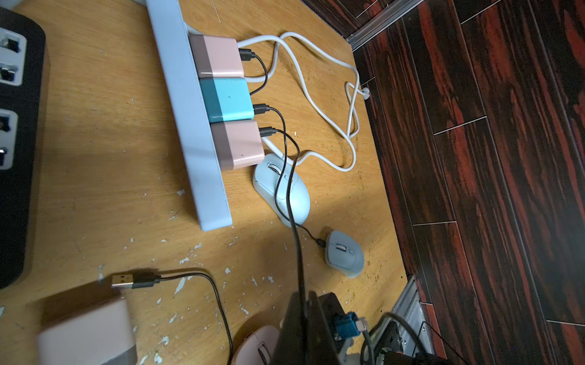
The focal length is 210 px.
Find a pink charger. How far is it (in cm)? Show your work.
Location: (236, 136)
Edges: (215, 148), (260, 138)
Apparent size = √((260 − 215)² + (148 − 138)²) = 46 px
True size ≈ 4.5 cm
Depth = focal length × true size / apparent size = 210 × 4.5 / 46 = 20.5 cm
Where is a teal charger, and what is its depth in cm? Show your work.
Location: (226, 94)
Edges: (203, 101), (250, 96)
Apparent size = √((250 − 203)² + (101 − 96)²) = 47 px
True size ≈ 4.4 cm
Depth = focal length × true size / apparent size = 210 × 4.4 / 47 = 19.7 cm
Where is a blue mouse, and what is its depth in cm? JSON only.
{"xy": [269, 169], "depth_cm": 26.4}
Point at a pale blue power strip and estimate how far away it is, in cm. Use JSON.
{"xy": [169, 28], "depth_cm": 18.0}
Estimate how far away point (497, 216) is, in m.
0.487
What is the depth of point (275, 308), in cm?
25.9
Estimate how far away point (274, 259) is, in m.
0.273
